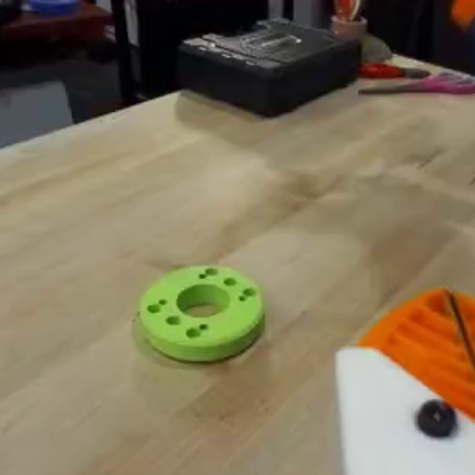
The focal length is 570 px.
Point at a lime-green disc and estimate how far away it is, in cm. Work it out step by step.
Pixel: (201, 312)
Edge pixels: (139, 314), (263, 314)
Apparent span = 263 − 139 = 124 px
True span ≈ 8.6 cm
Depth = focal length × true span / apparent span = 570 × 8.6 / 124 = 39.5 cm
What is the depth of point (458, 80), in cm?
87.6
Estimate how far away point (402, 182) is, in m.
0.620
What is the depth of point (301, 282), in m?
0.467
